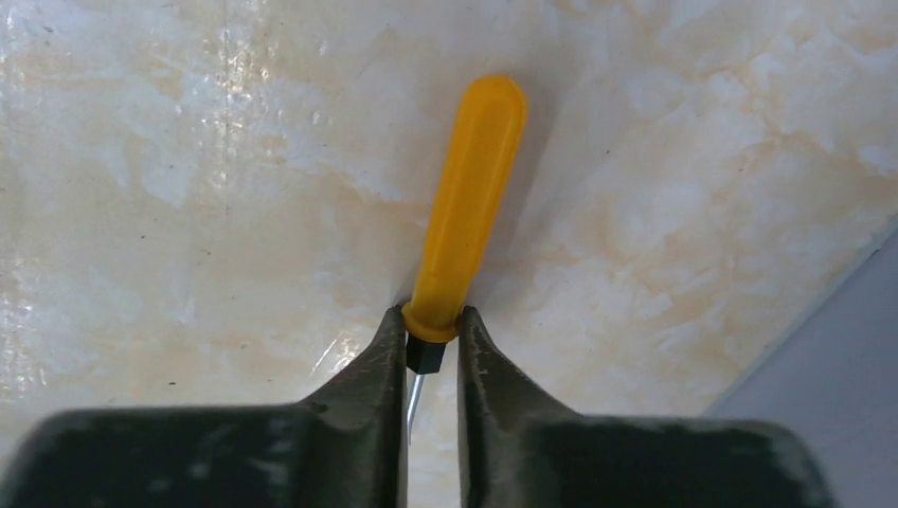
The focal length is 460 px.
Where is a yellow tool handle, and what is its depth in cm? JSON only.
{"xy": [490, 119], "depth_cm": 10.9}
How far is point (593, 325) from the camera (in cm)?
15.9
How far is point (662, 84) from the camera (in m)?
0.119
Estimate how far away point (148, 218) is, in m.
0.127
